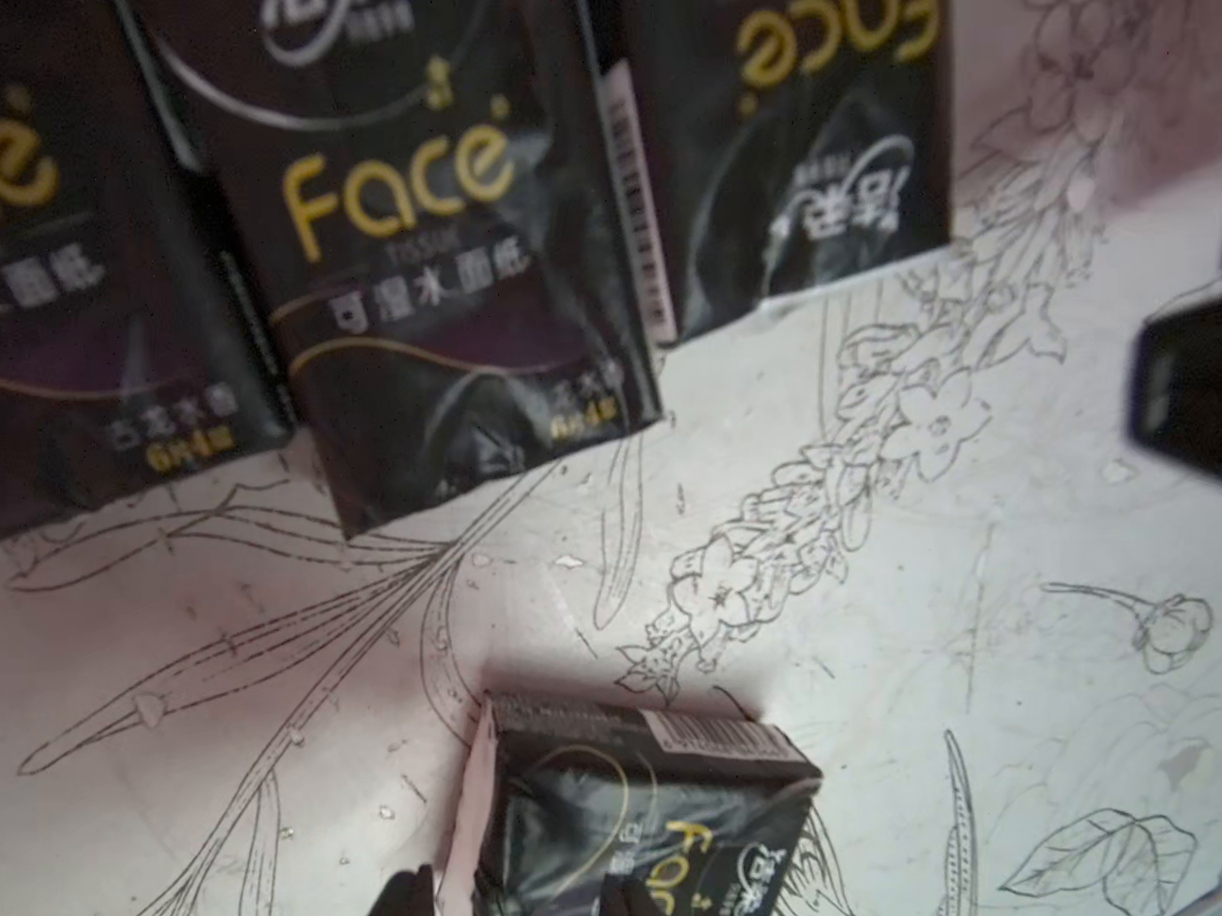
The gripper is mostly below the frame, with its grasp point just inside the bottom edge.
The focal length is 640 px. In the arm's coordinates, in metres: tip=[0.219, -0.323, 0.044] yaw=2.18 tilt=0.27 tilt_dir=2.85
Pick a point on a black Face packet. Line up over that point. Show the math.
Black Face packet: pixel (395, 120)
Spot straight below the gripper: (506, 851)
Offset right in the image ≈ -0.012 m
Offset up in the image ≈ 0.098 m
Image right, in the arm's axes = (cos(yaw), sin(yaw)) = (cos(2.18), sin(2.18)) = (-0.572, 0.820)
Image up, in the arm's axes = (-sin(yaw), cos(yaw)) = (-0.820, -0.572)
Move = offset right × image right + offset up × image up = -0.012 × (-0.572, 0.820) + 0.098 × (-0.820, -0.572) = (-0.073, -0.066) m
Goal = tip + move = (0.219, -0.323) + (-0.073, -0.066) = (0.146, -0.389) m
Distance to move = √((-0.073)² + (-0.066)²) = 0.098 m
Lined up already (within 0.02 m)? 0.098 ≥ 0.02, so no
